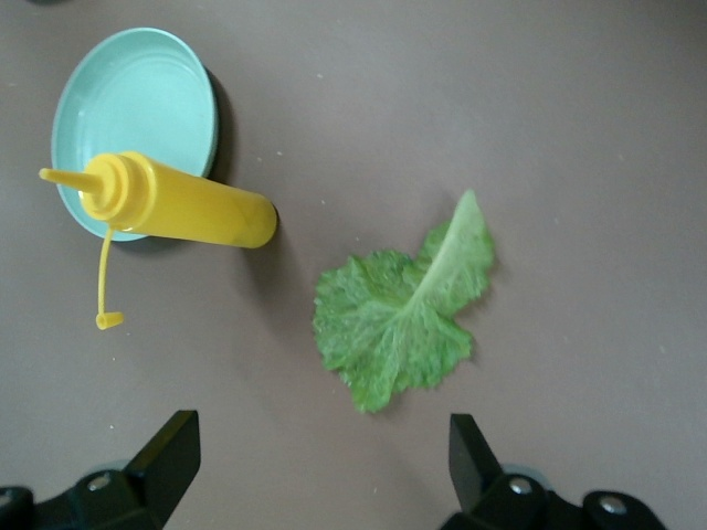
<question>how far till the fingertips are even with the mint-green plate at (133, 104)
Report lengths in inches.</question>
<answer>11.0 inches.</answer>
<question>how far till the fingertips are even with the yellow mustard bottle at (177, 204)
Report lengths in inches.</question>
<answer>4.0 inches.</answer>
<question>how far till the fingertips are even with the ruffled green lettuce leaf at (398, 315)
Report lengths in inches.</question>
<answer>5.6 inches.</answer>
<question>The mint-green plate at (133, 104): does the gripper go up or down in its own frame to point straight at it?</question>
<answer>Up.</answer>
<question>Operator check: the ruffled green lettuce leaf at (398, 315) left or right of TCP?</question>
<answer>Right.</answer>
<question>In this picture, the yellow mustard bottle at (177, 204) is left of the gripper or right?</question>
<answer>Left.</answer>
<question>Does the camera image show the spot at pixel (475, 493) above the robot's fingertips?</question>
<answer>No.</answer>
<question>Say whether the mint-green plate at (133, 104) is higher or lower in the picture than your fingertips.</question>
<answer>Higher.</answer>
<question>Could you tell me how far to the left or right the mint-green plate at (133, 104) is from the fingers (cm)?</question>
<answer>20.7 centimetres to the left.</answer>
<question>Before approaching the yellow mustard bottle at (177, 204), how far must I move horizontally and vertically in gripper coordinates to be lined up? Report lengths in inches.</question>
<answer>3.8 inches to the left and 3.4 inches up.</answer>
